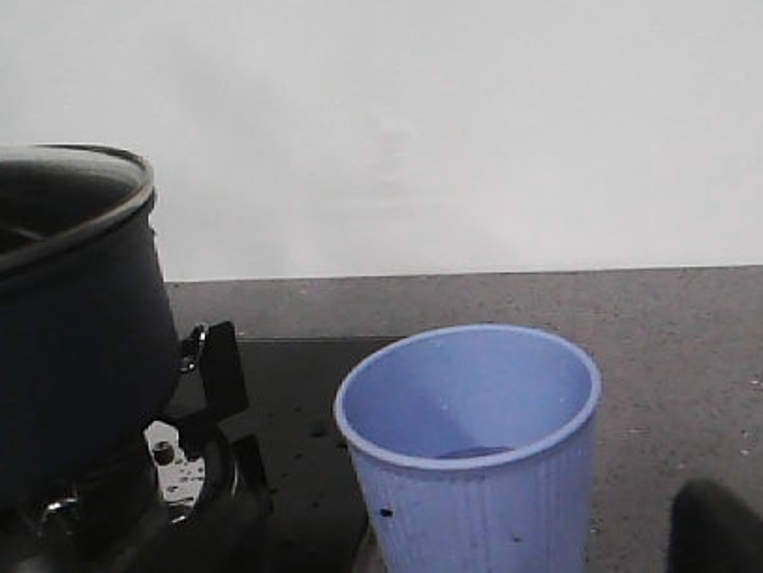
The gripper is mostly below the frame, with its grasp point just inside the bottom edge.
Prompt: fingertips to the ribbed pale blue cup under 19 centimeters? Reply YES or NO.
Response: YES

